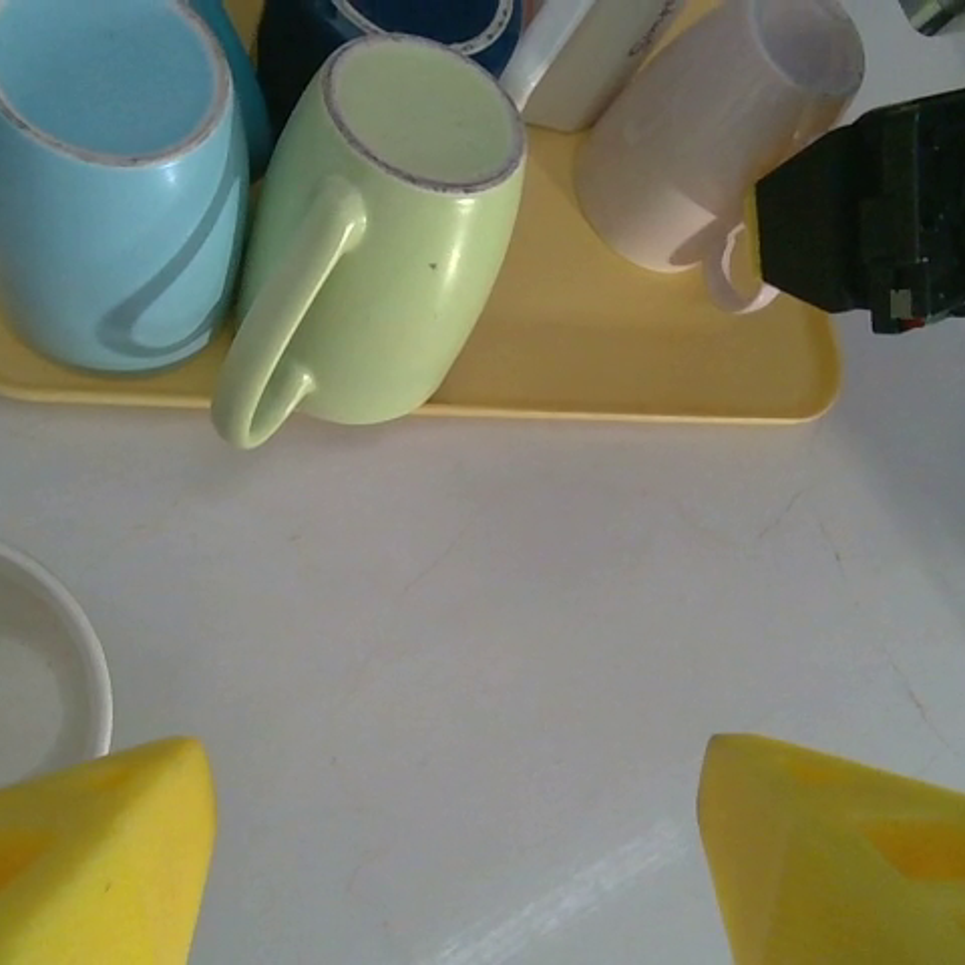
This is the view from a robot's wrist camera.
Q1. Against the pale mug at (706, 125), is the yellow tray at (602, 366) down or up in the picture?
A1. Down

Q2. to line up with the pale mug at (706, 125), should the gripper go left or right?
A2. Right

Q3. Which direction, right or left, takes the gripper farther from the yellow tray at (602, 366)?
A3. Left

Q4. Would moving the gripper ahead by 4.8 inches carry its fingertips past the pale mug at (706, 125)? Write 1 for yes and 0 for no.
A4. 0

